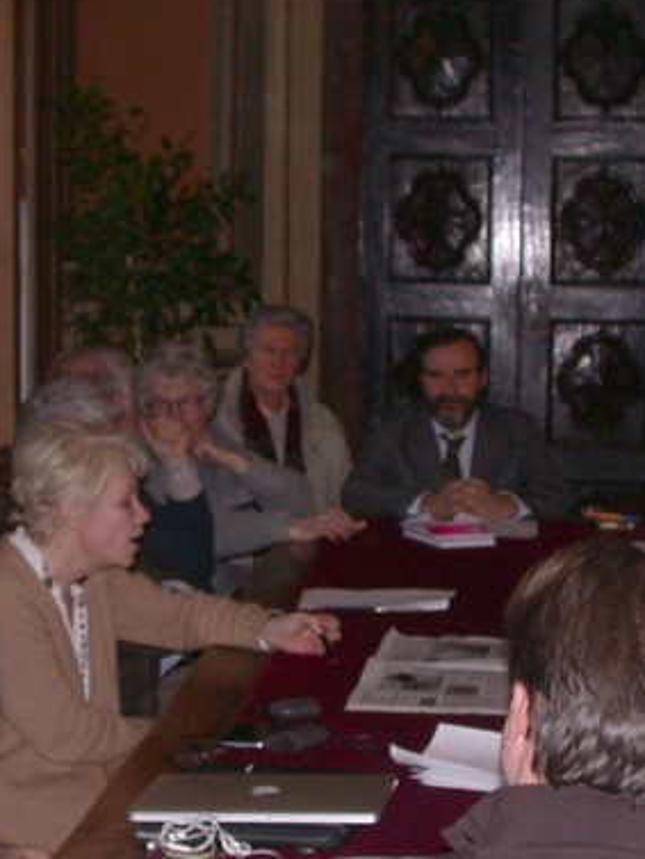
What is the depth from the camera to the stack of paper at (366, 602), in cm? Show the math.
Edges: (297, 601), (452, 600)
True span across the view ≈ 29.3 cm
Apparent span = sqrt((452 - 297)^2 + (601 - 600)^2) = 155 px
Focal length ≈ 2050 px
Distance from the camera = focal length * true span / apparent span = 2050 * 29.3 / 155 = 387.5 cm
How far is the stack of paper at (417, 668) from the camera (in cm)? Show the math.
Edges: (359, 675), (508, 680)
True span across the view ≈ 23.1 cm
Apparent span = sqrt((508 - 359)^2 + (680 - 675)^2) = 149 px
Distance from the camera = focal length * true span / apparent span = 2050 * 23.1 / 149 = 317.8 cm
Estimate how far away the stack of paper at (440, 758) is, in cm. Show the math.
Edges: (389, 749), (499, 761)
True span across the view ≈ 14.4 cm
Apparent span = sqrt((499 - 389)^2 + (761 - 749)^2) = 111 px
Distance from the camera = focal length * true span / apparent span = 2050 * 14.4 / 111 = 265.9 cm
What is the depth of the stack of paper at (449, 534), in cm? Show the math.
Edges: (403, 534), (496, 534)
True span across the view ≈ 21.7 cm
Apparent span = 496 - 403 = 93 px
Distance from the camera = focal length * true span / apparent span = 2050 * 21.7 / 93 = 478.3 cm
